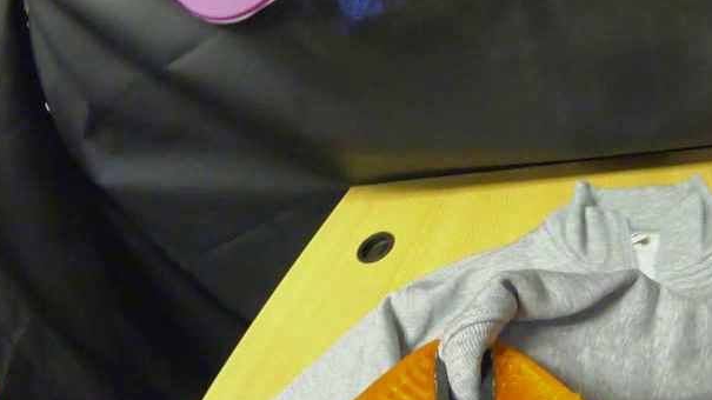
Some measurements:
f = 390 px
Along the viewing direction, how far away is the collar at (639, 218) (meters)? 0.276 m.
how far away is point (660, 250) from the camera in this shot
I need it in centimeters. 23.7 cm.
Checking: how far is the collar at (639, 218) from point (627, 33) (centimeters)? 19.9 cm.
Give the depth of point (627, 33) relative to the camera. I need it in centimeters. 23.7 cm.
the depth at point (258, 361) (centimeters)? 41.3 cm.
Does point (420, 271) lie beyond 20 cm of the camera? Yes.
